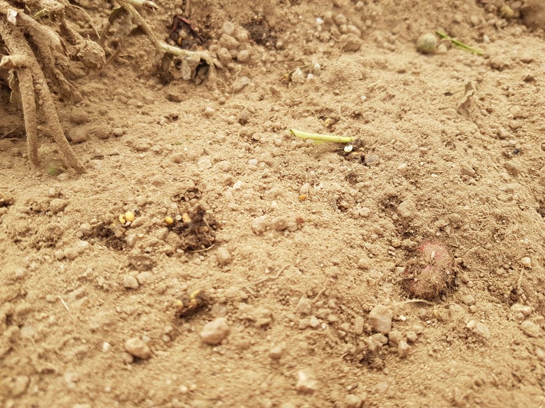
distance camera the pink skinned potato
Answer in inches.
17.7

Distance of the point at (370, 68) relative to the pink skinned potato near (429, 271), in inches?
9.7

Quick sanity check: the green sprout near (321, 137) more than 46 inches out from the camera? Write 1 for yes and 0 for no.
0

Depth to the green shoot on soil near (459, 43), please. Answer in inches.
25.2

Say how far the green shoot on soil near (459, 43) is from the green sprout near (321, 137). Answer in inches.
9.5

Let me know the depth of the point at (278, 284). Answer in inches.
16.6

